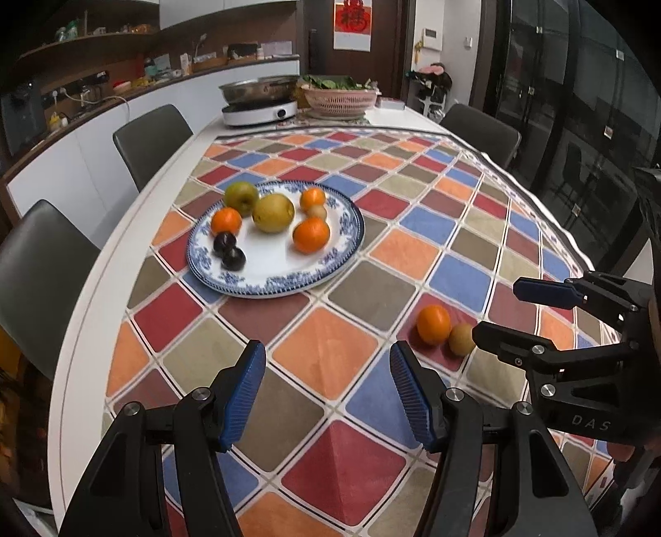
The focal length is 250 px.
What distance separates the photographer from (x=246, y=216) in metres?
0.320

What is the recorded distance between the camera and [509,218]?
1.150 feet

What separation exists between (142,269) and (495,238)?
0.488m

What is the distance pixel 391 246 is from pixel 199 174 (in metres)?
0.400

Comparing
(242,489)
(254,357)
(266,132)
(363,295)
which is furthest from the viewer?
(266,132)

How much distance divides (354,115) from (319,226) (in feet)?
1.985

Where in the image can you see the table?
(103, 264)

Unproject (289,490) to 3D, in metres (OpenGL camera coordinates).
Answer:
(-0.027, -0.147, -0.131)

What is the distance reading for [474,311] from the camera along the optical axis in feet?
0.753

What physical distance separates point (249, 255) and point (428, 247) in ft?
0.689

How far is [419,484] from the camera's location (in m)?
0.132

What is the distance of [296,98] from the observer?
67.0 centimetres

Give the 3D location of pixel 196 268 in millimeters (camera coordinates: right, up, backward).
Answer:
(-141, 13, -247)

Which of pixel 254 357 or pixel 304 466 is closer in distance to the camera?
pixel 254 357

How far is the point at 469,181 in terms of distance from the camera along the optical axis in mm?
427

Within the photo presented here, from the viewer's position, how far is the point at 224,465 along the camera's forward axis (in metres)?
0.139

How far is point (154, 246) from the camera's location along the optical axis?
290mm

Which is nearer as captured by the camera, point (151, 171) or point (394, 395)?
point (394, 395)
